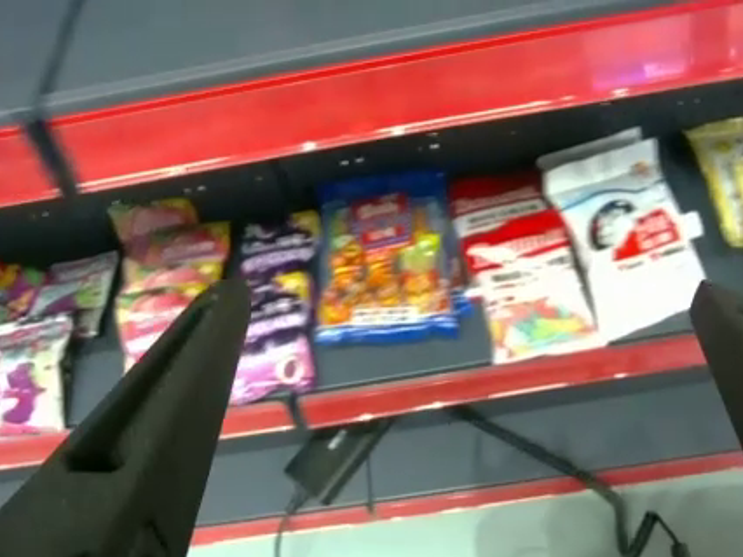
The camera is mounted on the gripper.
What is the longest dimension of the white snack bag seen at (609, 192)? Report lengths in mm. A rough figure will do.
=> around 209 millimetres
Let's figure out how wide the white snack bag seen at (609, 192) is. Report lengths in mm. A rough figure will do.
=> around 124 millimetres
